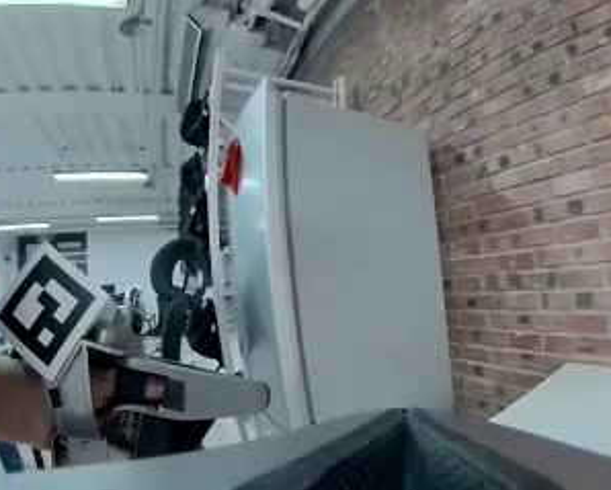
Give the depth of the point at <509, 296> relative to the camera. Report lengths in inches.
about 29.2 in
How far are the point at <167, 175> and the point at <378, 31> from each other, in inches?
about 172.1 in
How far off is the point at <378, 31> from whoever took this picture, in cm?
about 131.2 cm
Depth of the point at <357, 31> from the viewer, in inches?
about 58.5 in
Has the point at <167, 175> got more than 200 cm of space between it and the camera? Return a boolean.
true
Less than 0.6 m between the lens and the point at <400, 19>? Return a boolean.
false
